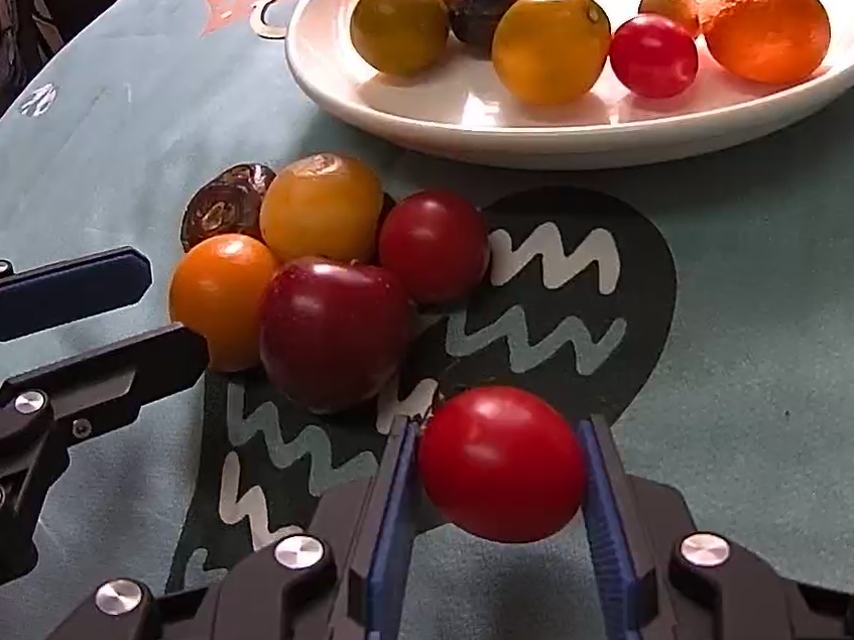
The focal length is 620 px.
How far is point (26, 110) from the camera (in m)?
0.334
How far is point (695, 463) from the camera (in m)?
0.129
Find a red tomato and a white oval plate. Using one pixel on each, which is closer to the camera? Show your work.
Red tomato: pixel (498, 455), depth ≈ 10.3 cm
White oval plate: pixel (626, 136), depth ≈ 14.6 cm
Depths: 10.3 < 14.6
Closer to the camera: red tomato
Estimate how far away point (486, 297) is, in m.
0.170
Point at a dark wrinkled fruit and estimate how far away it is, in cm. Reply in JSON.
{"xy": [475, 13], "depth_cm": 21.7}
